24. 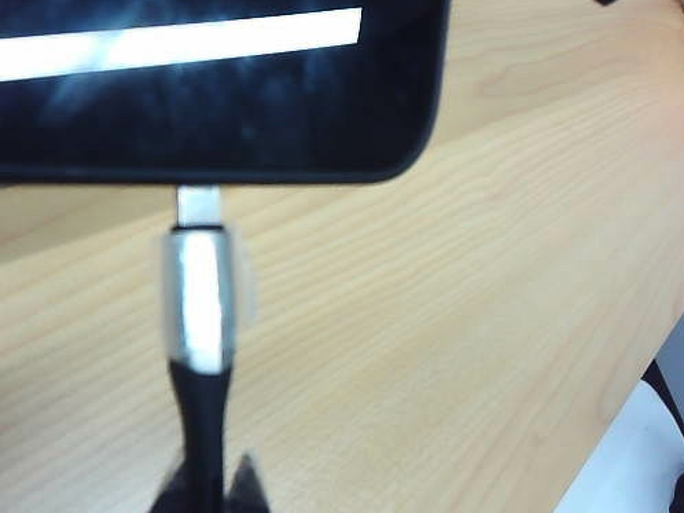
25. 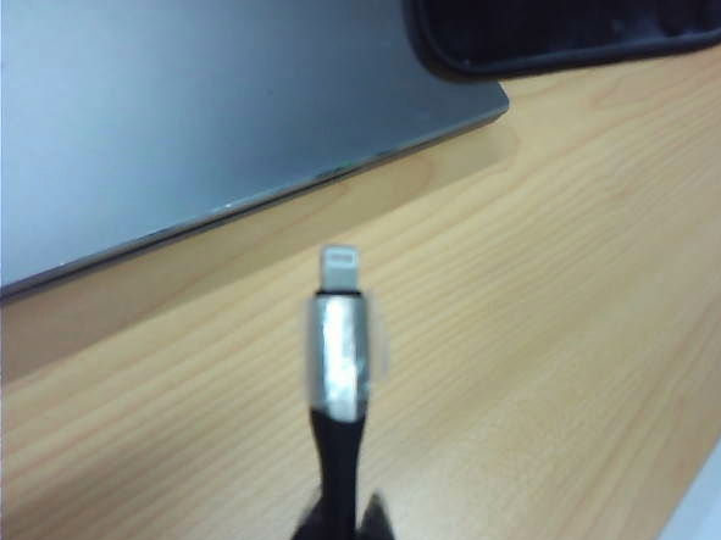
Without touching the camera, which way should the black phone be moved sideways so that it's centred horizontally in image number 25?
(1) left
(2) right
1
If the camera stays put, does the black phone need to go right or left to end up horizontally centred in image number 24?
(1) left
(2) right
2
